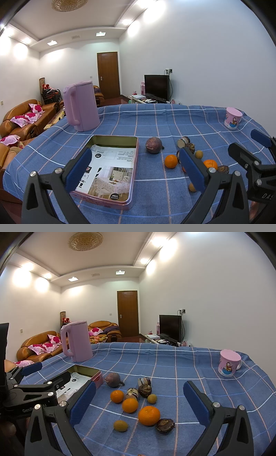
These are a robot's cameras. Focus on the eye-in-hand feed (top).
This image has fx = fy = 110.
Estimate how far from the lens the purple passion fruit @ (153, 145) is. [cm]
About 27.9 centimetres
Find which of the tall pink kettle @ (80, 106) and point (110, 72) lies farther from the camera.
Point (110, 72)
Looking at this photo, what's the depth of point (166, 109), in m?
About 0.506 metres
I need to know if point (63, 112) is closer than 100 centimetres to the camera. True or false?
False
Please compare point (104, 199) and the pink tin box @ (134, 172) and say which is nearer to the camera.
Point (104, 199)
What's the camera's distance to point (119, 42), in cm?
About 368.3 centimetres
